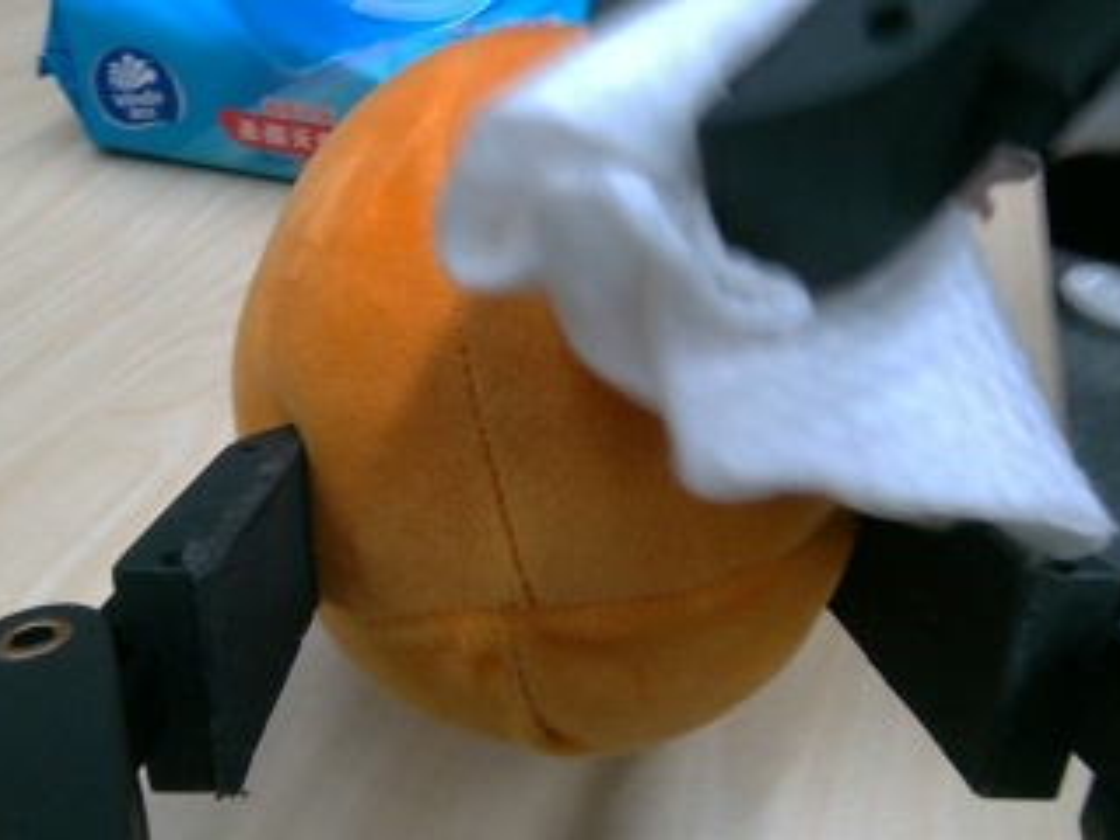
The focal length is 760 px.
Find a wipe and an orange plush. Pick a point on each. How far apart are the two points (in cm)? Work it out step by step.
Wipe: at (852, 393), depth ≈ 5.8 cm
Orange plush: at (572, 603), depth ≈ 7.5 cm
Gap across the image ≈ 2.8 cm
Depth gap = 7.5 − 5.8 = 1.7 cm
Distance = √(gap across the image² + depth gap²) = √(2.8² + 1.7²) = 3.3 cm
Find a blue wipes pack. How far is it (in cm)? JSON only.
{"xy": [211, 82], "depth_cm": 26.0}
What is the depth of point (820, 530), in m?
0.080
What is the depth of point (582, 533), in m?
0.073
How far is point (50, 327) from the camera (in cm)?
22.9
